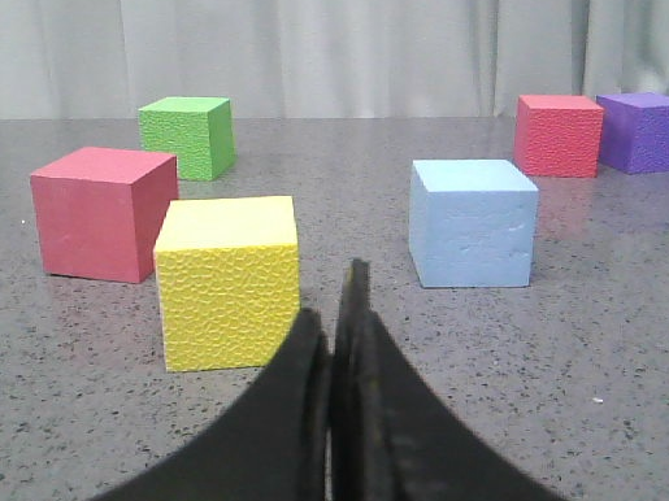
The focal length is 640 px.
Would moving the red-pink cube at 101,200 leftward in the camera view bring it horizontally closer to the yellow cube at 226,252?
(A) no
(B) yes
(A)
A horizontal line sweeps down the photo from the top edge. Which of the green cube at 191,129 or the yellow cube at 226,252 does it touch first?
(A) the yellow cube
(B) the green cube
(B)
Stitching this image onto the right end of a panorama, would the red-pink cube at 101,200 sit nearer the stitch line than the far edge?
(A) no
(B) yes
(B)
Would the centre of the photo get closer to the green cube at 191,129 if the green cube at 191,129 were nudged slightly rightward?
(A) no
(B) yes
(B)
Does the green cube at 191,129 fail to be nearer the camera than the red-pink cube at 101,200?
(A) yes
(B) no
(A)
